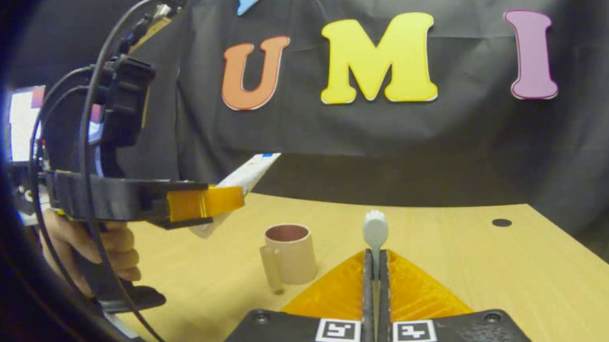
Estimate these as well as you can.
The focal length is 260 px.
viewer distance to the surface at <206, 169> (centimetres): 104.1
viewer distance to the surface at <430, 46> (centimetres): 56.4
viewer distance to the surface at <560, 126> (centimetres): 40.6
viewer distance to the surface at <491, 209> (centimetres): 55.6
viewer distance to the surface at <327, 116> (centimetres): 75.1
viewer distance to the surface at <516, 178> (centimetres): 51.9
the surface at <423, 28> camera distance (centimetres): 56.6
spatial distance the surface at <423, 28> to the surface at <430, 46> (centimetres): 7.2
